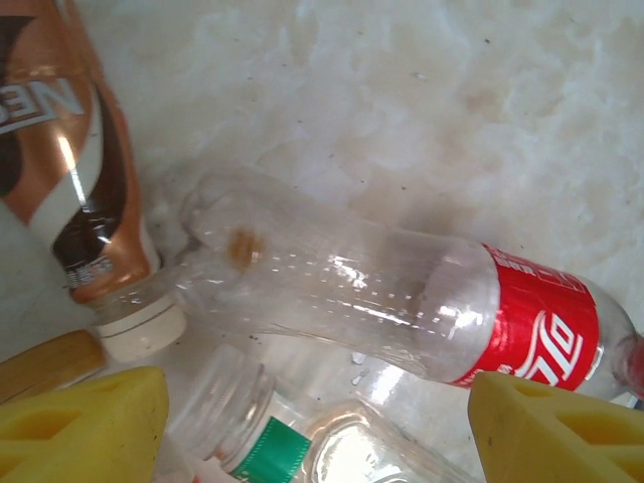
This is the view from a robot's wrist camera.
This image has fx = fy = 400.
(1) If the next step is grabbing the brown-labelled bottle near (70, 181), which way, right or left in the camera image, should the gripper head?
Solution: left
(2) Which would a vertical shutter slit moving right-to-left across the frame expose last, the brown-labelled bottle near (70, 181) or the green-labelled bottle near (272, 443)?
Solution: the brown-labelled bottle
